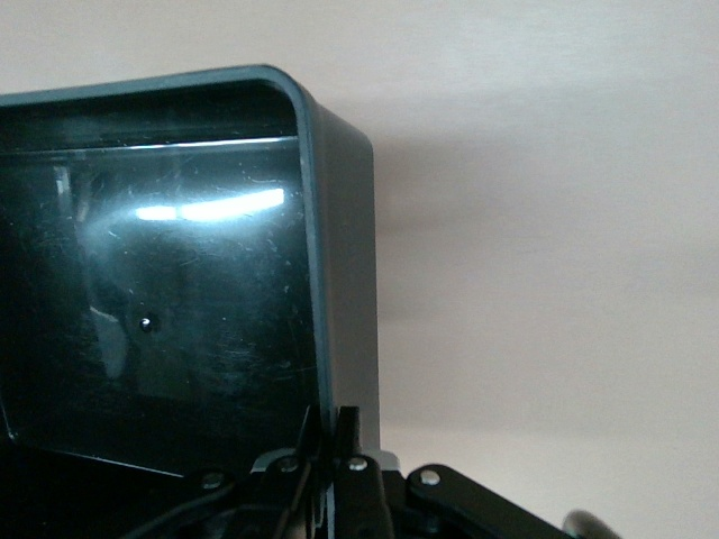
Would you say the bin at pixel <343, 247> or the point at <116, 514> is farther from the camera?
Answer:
the bin at pixel <343, 247>
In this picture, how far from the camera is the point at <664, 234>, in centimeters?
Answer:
28.4 centimeters
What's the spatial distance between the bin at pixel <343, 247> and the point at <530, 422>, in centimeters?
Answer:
28.0 centimeters
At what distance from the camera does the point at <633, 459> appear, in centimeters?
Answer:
34.5 centimeters
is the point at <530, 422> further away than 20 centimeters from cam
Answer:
yep
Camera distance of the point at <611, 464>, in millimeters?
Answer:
349 millimeters
